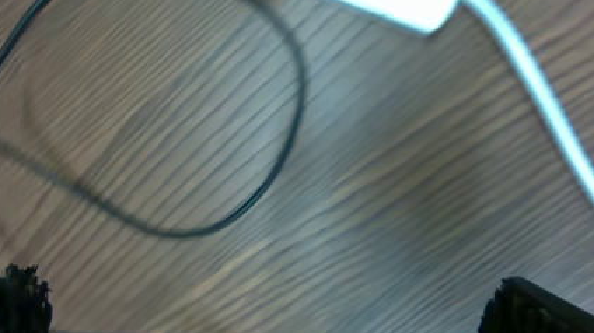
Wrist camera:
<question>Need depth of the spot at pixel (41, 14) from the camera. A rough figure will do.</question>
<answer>30 centimeters</answer>
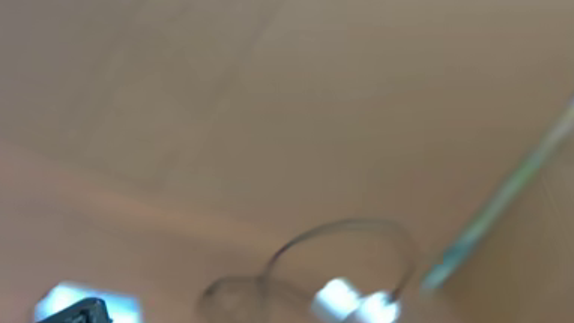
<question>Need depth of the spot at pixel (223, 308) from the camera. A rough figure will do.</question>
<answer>55 centimeters</answer>
